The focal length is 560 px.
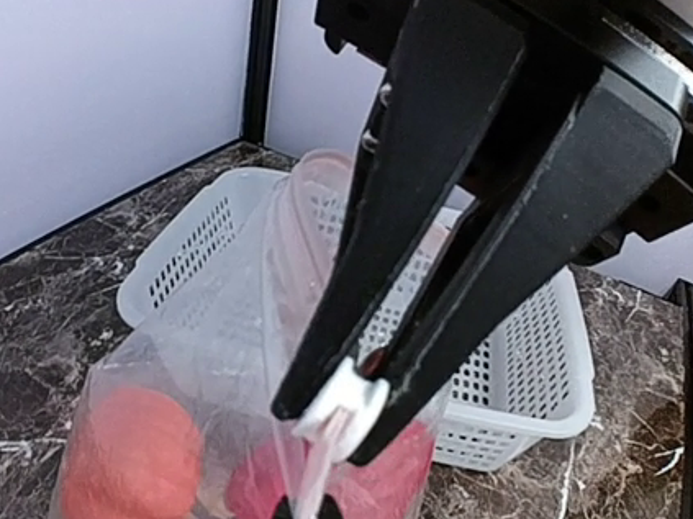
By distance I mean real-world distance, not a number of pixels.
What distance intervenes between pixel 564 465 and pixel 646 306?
0.31 metres

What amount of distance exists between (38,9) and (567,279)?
58.8cm

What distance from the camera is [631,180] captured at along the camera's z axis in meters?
0.08

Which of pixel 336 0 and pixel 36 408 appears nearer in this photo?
pixel 336 0

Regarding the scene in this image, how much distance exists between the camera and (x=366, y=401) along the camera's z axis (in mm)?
86

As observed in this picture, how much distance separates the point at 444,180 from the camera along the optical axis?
8.6 cm

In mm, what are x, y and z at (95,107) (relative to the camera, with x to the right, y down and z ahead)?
(-301, -182, 612)

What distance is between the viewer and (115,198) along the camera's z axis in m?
0.71

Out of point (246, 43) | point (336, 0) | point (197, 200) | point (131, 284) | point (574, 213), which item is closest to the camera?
point (574, 213)

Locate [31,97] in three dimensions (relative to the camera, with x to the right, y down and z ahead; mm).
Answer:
(-336, -172, 520)

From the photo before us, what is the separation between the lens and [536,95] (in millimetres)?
100

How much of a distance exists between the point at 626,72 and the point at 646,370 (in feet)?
1.87

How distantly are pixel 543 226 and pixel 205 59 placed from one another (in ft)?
2.53

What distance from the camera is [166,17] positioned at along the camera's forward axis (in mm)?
658

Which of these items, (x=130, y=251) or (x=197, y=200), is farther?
(x=130, y=251)

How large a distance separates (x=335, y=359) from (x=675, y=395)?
58.0 centimetres

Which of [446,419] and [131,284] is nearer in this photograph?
[446,419]

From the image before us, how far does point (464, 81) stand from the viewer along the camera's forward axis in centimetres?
8.5

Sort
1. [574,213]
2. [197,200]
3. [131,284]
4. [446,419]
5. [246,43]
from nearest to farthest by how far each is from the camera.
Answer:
[574,213], [446,419], [131,284], [197,200], [246,43]

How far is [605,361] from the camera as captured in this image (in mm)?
560

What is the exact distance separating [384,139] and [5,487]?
39.7 centimetres

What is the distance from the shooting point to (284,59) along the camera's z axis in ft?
2.85

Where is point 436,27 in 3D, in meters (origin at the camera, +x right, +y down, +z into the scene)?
(0.015, -0.037, 0.085)
